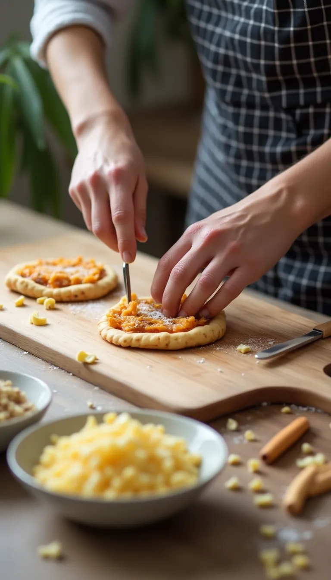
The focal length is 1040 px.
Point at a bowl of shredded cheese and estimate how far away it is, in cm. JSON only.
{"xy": [118, 465], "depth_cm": 73.4}
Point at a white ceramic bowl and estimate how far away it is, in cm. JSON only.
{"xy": [118, 509], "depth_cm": 71.7}
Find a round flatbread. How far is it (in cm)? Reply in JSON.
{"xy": [164, 337], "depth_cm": 103.1}
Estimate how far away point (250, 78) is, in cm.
125.9
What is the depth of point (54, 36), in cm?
134.2
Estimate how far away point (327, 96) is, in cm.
119.5
